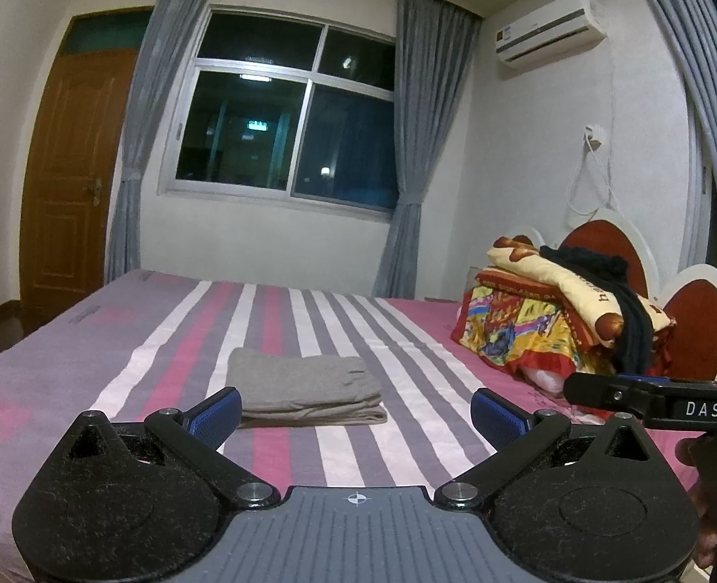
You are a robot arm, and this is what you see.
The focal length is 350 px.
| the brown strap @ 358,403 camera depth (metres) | not visible |
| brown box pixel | not in this picture |
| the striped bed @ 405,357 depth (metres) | 0.9 |
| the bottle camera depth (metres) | bottle not visible |
